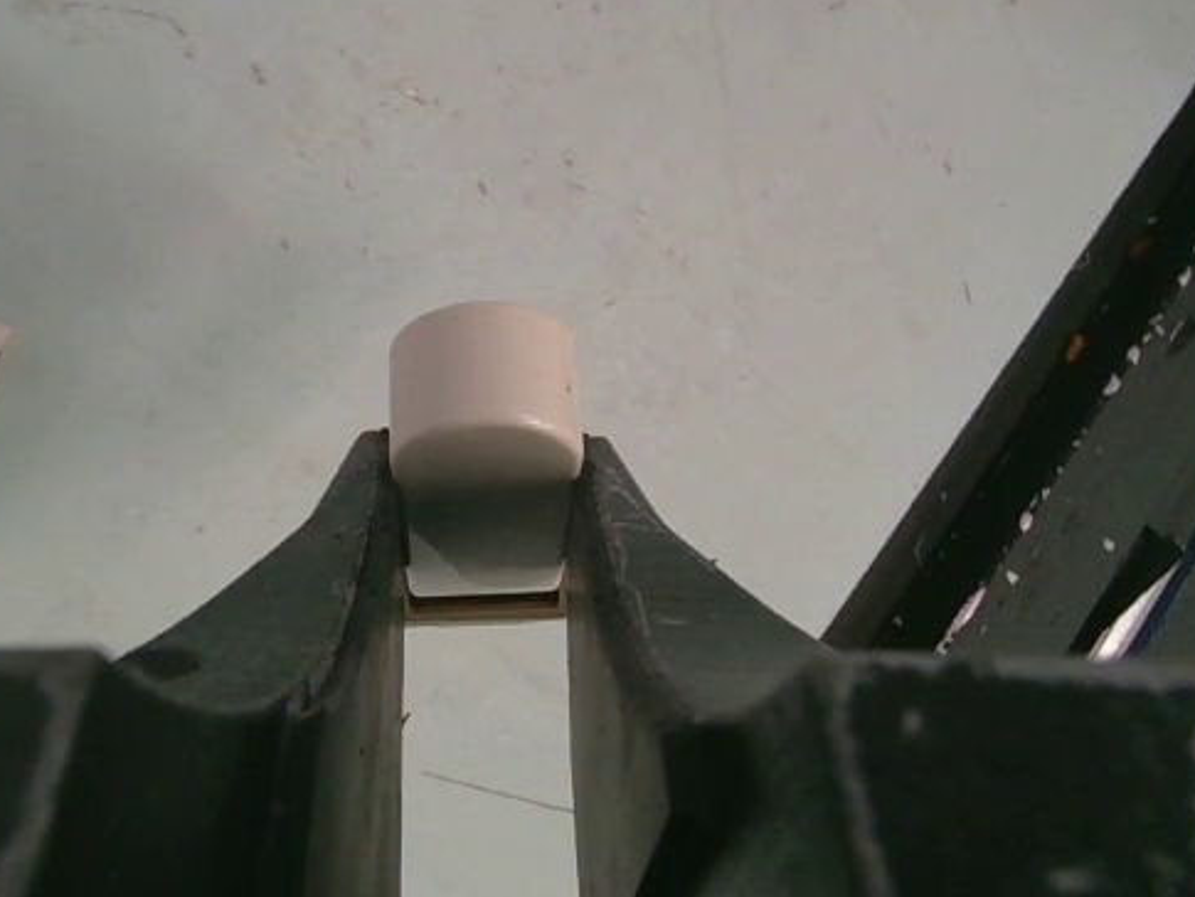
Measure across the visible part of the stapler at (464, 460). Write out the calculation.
True size ≈ 2.2 cm
Edges: (393, 465), (582, 454)
Apparent size = √((582 - 393)² + (465 - 454)²) = 189 px
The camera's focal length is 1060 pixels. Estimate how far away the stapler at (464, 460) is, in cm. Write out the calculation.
Depth = focal length · true size / apparent size = 1060 · 2.2 / 189 = 12.3 cm
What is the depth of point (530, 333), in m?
0.13
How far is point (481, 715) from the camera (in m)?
0.07
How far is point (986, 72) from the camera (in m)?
0.32
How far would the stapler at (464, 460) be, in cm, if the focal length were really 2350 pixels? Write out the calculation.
Depth = focal length · true size / apparent size = 2350 · 2.2 / 189 = 27.4 cm
